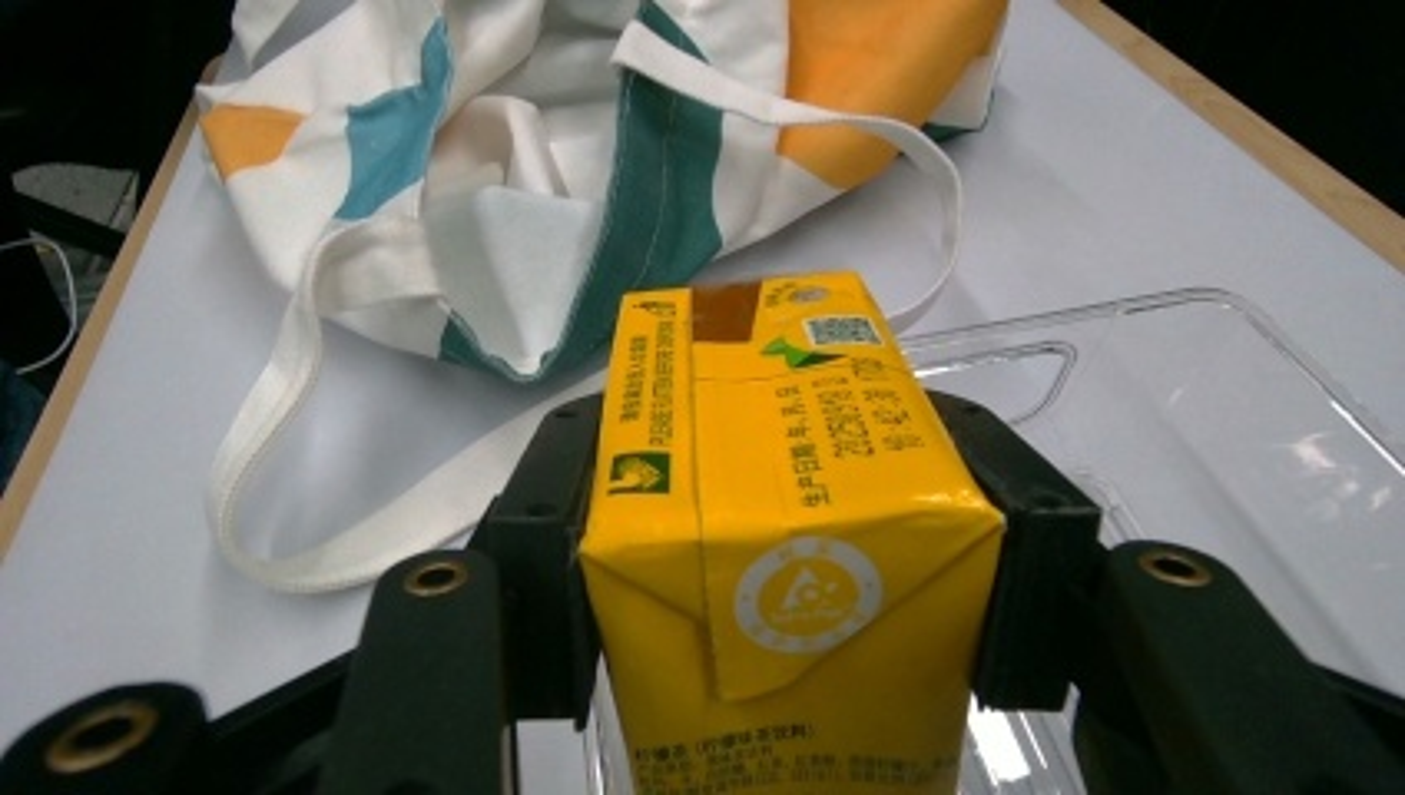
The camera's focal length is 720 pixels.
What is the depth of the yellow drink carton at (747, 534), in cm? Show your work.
True size: about 3.8 cm
Endpoints: (588, 534), (999, 534)
Size in pixels = 999 - 588 = 411 px
Depth = focal length * true size / size in pixels = 720 * 3.8 / 411 = 6.7 cm
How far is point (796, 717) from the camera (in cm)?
7.6
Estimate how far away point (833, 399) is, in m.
0.078
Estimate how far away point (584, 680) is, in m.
0.072
